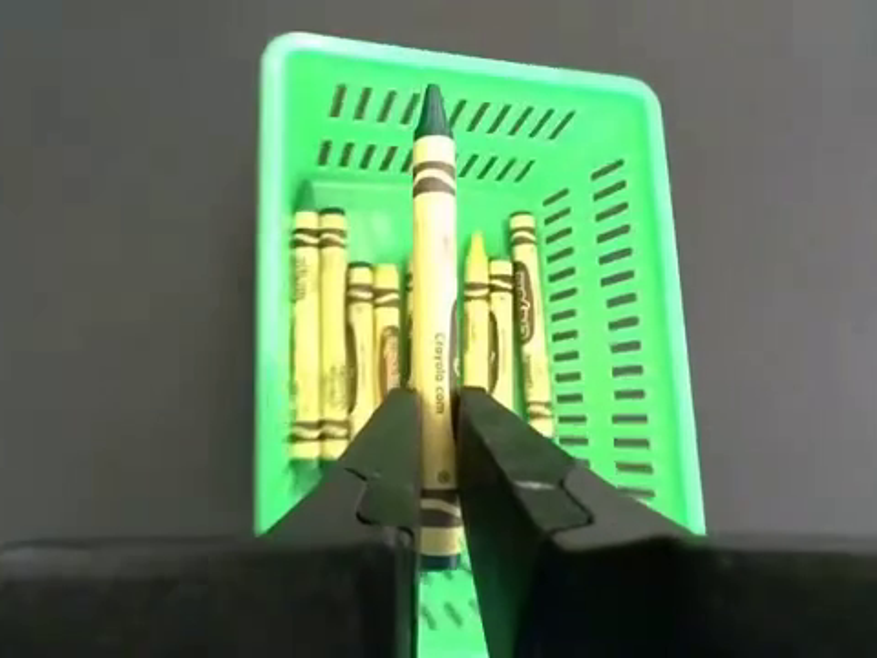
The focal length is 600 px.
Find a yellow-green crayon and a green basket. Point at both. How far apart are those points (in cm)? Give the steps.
Yellow-green crayon: at (304, 238), depth ≈ 18.7 cm
Green basket: at (556, 128), depth ≈ 18.1 cm
Difference across the image ≈ 8.4 cm
Depth difference = 18.7 - 18.1 = 0.6 cm
Straight-line distance = √(difference across the image² + depth difference²) = √(8.4² + 0.6²) = 8.4 cm
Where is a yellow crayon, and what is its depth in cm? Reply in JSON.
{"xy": [527, 291], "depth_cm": 20.0}
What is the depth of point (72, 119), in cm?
18.7
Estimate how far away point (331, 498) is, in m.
0.07
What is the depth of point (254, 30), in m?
0.21
